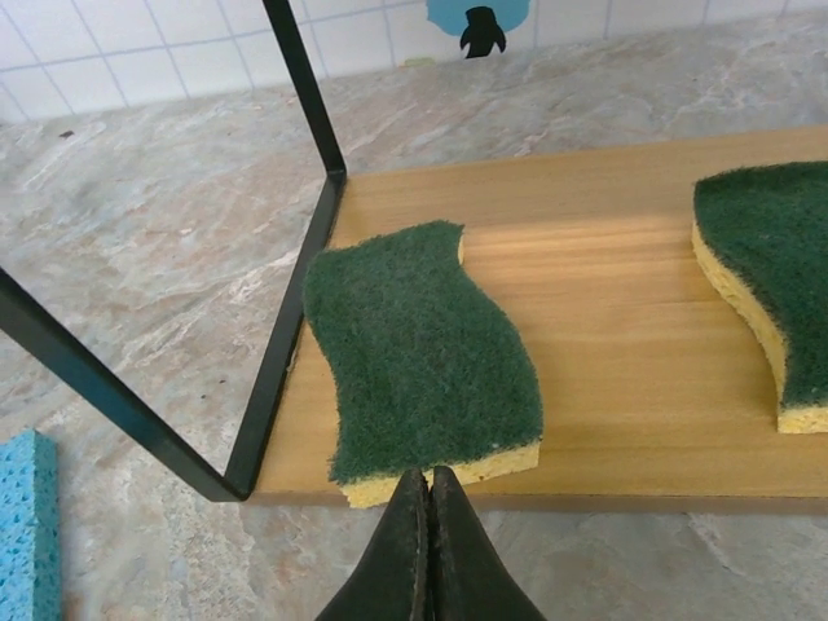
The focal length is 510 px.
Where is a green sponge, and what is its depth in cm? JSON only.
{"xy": [430, 362], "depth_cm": 16.9}
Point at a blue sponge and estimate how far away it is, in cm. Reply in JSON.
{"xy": [30, 544], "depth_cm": 17.4}
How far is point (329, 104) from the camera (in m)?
0.412
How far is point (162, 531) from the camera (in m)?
0.184
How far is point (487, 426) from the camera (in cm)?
15.4
